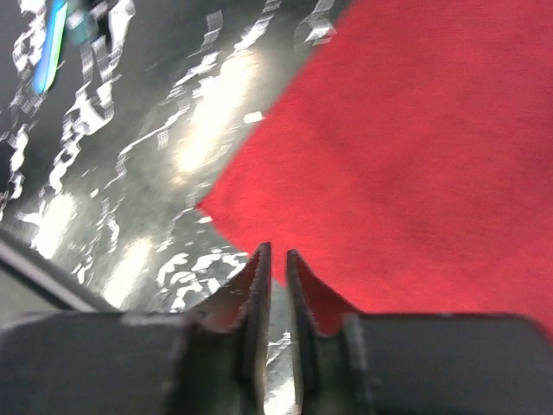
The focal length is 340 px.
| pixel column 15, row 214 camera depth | 267 mm. |
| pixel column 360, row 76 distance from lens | 181 mm. |
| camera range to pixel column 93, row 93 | 217 mm. |
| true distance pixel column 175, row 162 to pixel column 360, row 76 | 125 mm. |
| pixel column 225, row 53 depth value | 192 mm. |
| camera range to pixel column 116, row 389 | 33 mm. |
